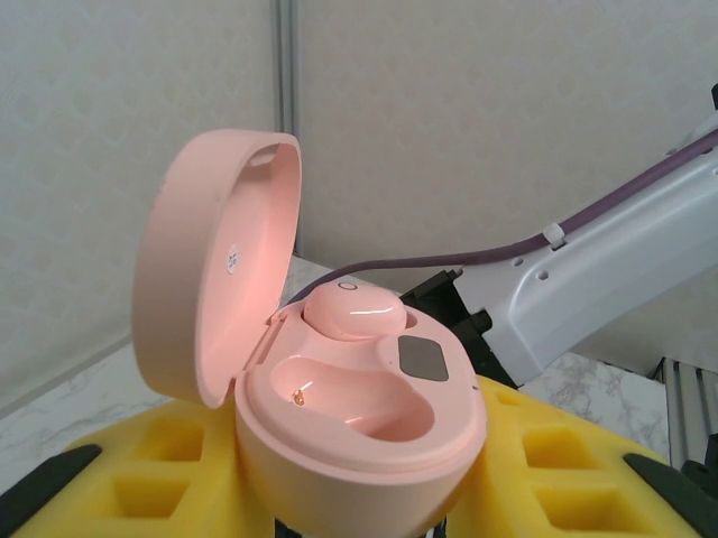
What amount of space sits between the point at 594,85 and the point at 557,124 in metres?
0.067

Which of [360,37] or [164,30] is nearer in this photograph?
[164,30]

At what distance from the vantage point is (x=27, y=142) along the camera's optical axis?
48.6cm

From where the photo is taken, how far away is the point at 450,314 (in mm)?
252

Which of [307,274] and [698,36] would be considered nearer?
[698,36]

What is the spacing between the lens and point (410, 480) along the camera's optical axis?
53 mm

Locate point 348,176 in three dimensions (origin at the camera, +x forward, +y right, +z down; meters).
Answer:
(0.860, -0.015, -0.180)

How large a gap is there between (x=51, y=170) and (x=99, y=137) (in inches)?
2.88

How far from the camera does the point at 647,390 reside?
0.622m

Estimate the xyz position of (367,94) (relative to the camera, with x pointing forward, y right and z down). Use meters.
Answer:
(0.770, 0.020, -0.305)

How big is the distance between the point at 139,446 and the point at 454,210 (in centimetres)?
75.3

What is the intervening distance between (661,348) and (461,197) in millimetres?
395

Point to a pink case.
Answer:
(359, 432)

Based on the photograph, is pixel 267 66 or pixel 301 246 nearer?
pixel 267 66

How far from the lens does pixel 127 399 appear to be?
55.8cm

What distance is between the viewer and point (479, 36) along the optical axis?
0.641 m

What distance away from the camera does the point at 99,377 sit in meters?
0.589

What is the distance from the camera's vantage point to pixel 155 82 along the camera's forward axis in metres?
0.599
